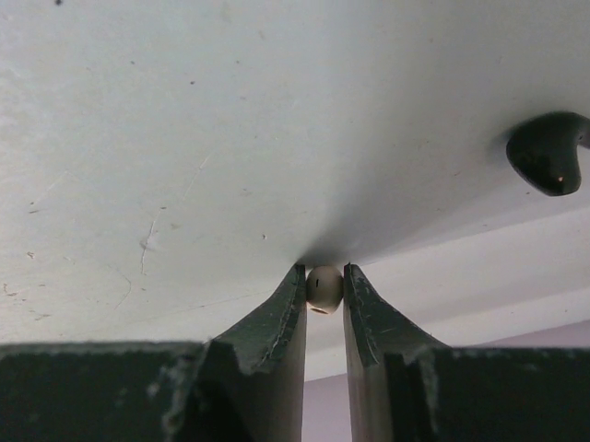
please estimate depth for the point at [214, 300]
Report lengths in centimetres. 16.9 cm
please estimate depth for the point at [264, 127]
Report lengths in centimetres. 7.7 cm
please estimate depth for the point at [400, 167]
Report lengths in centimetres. 9.6 cm
